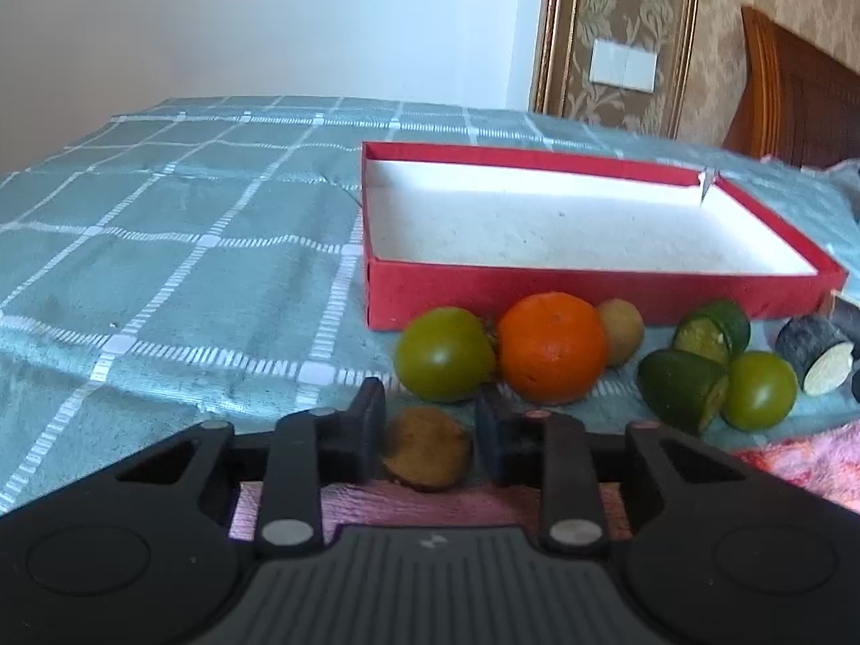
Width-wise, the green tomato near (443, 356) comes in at 33 millimetres.
